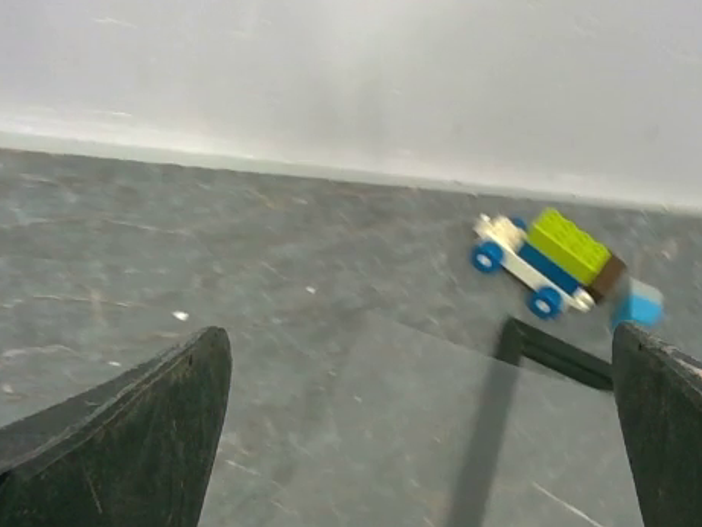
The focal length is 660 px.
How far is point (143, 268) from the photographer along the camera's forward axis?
19.33 inches

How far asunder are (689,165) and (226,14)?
514 mm

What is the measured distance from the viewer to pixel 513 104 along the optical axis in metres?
0.599

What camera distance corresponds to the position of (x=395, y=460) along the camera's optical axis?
444 mm

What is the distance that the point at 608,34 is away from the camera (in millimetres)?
551

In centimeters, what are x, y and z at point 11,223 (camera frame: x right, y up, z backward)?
(-23.5, 2.8, -48.8)

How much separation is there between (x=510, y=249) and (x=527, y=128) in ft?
0.450

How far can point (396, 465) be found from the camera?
0.442 m

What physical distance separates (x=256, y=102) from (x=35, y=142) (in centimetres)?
17.2

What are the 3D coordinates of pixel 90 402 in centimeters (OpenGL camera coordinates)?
(-3.9, -2.1, -10.5)

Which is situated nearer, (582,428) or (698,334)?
(582,428)

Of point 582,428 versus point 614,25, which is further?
point 614,25

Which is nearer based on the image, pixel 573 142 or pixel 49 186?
pixel 49 186

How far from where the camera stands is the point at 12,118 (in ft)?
1.786

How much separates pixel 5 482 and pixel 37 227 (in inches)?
17.99

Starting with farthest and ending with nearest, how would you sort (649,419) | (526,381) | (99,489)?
1. (526,381)
2. (649,419)
3. (99,489)

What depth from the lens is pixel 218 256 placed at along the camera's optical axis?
0.514 metres

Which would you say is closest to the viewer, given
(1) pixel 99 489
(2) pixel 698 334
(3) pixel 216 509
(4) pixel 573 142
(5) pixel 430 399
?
(1) pixel 99 489

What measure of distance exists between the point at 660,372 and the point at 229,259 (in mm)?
429

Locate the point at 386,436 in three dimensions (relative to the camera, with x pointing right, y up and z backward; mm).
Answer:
(25, -119, -453)

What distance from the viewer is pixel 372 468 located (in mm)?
436

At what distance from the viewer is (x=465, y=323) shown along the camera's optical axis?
21.03 inches

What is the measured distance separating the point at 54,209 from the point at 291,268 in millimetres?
175
